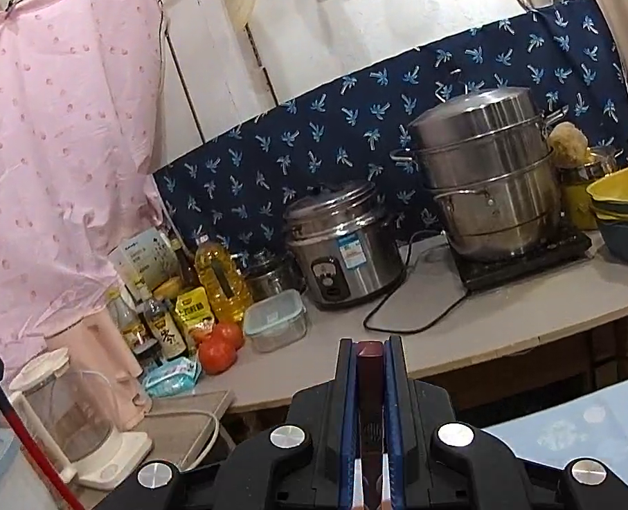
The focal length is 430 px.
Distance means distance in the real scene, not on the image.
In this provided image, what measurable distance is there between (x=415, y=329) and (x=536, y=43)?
2.696 ft

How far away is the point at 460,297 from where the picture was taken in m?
0.841

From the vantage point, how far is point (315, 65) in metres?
1.220

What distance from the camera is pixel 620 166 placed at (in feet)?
2.742

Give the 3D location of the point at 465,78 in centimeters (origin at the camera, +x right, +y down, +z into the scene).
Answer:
(39.2, -47.1, 102.1)

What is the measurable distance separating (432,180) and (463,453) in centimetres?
82.3

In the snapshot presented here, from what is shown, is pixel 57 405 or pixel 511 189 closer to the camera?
pixel 57 405

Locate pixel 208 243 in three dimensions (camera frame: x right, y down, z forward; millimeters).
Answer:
(-274, -29, 1087)

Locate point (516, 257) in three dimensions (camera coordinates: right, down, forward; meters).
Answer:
(0.402, 0.005, 0.791)

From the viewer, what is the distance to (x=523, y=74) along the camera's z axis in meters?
0.980

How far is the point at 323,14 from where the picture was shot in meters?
1.161

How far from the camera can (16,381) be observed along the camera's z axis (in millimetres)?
581

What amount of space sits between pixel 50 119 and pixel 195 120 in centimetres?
51.3

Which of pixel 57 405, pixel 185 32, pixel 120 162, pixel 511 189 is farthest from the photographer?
pixel 185 32

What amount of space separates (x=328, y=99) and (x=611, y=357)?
3.142 ft

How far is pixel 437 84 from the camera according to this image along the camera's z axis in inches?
41.18

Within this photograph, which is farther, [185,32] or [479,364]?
[185,32]

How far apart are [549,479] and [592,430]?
48.2cm

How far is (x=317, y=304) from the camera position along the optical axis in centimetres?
112.3

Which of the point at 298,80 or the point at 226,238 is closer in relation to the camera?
the point at 298,80

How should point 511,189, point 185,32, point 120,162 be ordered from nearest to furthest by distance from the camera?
point 511,189 < point 120,162 < point 185,32

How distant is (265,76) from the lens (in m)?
1.266

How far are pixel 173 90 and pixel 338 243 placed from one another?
33.73 inches
